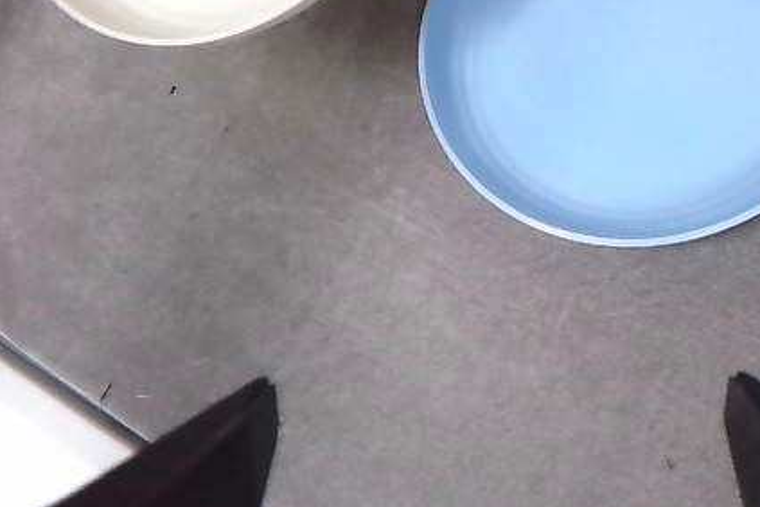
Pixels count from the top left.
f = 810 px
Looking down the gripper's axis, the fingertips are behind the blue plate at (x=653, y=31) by 28 centimeters.
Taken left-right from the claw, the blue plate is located 7 centimeters to the right.
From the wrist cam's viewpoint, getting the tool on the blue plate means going up.
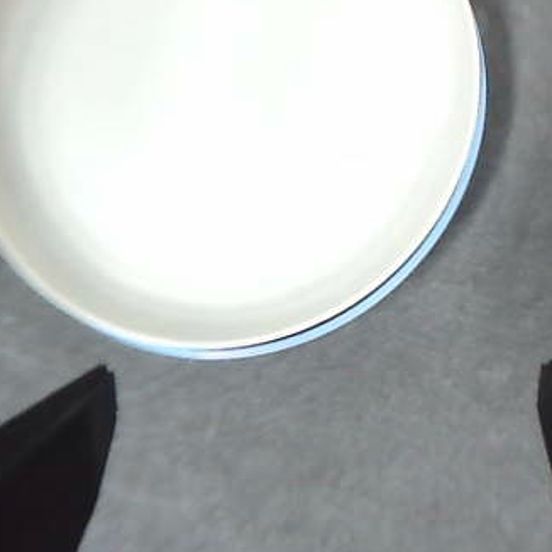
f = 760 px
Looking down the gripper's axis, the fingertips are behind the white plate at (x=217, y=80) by 22 centimeters.
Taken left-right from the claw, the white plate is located 5 centimeters to the left.
